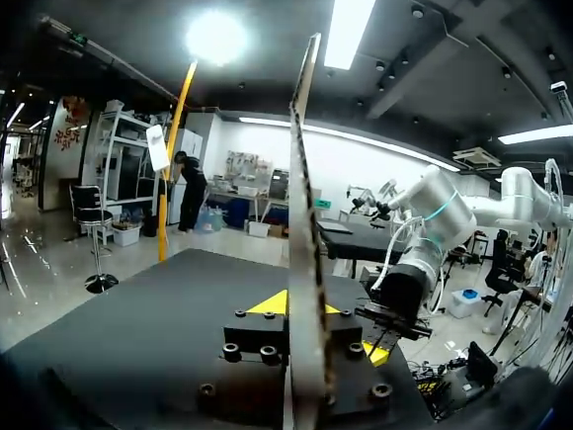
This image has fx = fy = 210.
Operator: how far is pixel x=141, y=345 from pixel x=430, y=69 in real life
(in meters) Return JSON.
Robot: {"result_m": 3.20}
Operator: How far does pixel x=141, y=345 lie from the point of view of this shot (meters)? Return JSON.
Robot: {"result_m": 0.24}
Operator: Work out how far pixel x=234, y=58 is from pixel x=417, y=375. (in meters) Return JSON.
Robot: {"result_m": 4.65}
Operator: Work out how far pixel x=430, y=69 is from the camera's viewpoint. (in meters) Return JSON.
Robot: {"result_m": 1.65}
